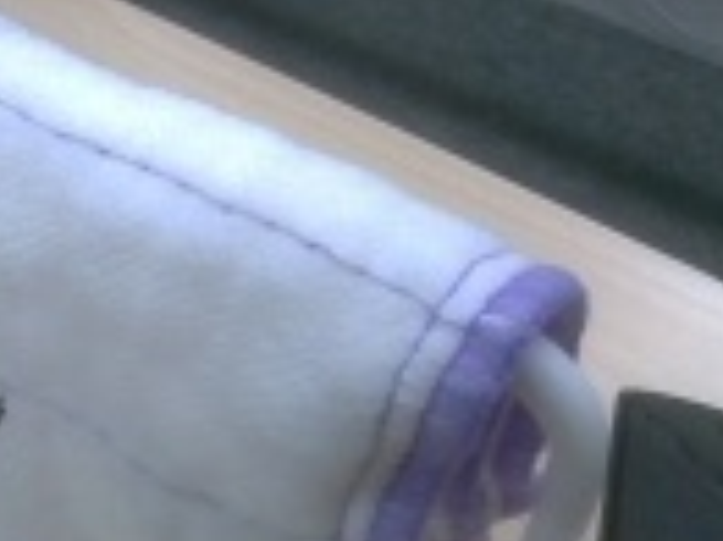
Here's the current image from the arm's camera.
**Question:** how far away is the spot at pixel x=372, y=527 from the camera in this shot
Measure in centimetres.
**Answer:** Its depth is about 15.6 centimetres.

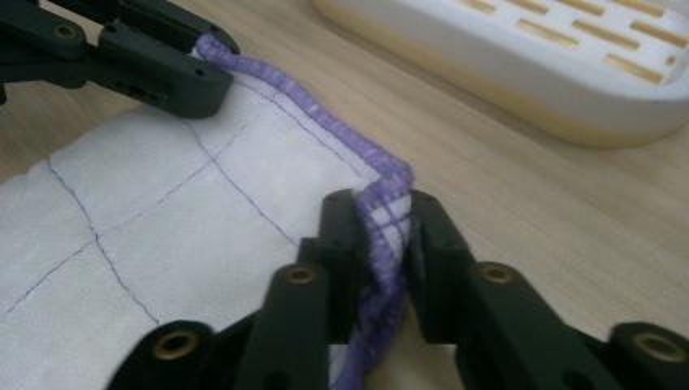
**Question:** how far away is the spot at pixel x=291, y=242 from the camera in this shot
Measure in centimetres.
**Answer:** Its depth is about 9.6 centimetres.

